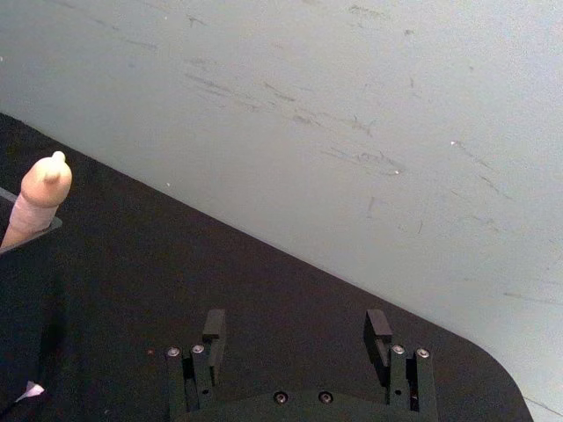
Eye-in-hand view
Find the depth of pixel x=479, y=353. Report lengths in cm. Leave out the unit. 39.8
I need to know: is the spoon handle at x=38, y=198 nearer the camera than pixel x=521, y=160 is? yes
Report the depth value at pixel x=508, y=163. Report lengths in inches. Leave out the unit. 13.7
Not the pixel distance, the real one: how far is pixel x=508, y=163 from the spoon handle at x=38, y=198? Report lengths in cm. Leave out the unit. 39.2
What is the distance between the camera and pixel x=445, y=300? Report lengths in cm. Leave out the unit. 41.8
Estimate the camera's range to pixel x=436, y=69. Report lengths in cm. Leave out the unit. 33.6
